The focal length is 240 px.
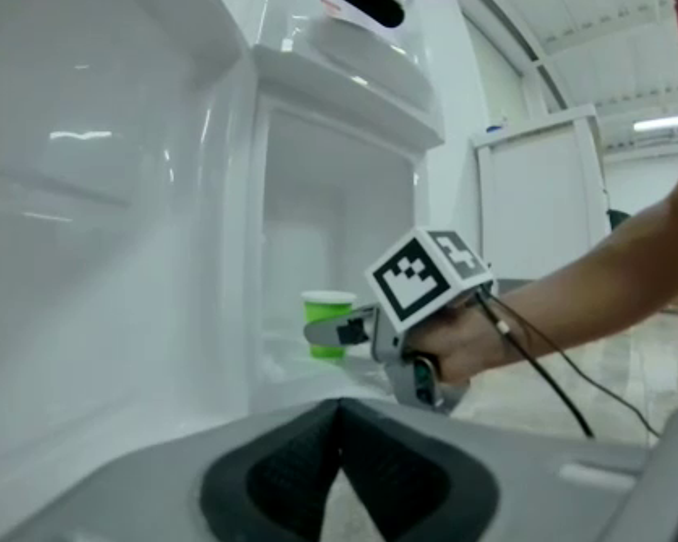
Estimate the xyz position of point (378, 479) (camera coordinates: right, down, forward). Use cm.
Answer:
(1.5, 7.7, 7.3)

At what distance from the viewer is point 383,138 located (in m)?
0.319

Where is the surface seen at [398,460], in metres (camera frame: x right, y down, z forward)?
(0.020, 0.061, 0.066)

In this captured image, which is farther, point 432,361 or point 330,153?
point 330,153

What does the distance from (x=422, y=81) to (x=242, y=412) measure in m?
0.430

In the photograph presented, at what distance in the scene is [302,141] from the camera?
11.86 inches

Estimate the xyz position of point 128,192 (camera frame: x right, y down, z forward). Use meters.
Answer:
(-0.127, -0.049, 0.117)

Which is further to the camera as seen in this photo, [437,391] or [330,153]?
[330,153]

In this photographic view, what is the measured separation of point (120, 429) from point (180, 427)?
48mm

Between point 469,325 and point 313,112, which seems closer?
point 469,325

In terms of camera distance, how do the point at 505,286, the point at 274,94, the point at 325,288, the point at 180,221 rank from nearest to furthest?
1. the point at 180,221
2. the point at 274,94
3. the point at 325,288
4. the point at 505,286

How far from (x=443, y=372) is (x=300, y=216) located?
32.9 centimetres

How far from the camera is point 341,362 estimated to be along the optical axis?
0.296m

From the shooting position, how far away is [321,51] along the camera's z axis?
20.4 cm

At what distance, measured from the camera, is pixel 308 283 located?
432mm

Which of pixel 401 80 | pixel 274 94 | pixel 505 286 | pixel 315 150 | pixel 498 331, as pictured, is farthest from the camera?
pixel 505 286

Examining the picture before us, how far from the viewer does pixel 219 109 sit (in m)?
0.165

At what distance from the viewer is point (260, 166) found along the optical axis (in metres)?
0.222

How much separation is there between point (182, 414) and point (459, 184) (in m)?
1.073

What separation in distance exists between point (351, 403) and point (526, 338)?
0.179 metres

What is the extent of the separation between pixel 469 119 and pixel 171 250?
1.301 meters

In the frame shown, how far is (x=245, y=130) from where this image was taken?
188 millimetres

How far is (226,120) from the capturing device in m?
0.167
